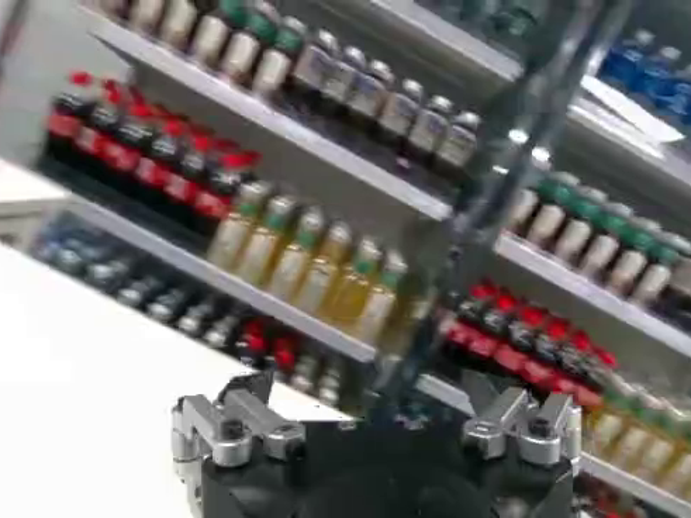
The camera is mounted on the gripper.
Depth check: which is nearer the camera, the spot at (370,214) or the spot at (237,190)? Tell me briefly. The nearer one is the spot at (237,190).
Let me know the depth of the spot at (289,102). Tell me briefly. It's about 1058 mm away.
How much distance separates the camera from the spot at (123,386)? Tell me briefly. The spot at (123,386) sits about 374 mm away.
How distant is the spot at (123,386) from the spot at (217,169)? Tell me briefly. I'd say 735 mm.
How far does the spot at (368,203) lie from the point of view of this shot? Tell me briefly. The depth is 1349 mm.
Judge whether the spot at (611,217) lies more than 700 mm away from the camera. Yes
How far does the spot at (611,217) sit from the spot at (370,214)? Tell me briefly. The distance is about 612 mm.
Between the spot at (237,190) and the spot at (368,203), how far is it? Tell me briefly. They're about 432 mm apart.
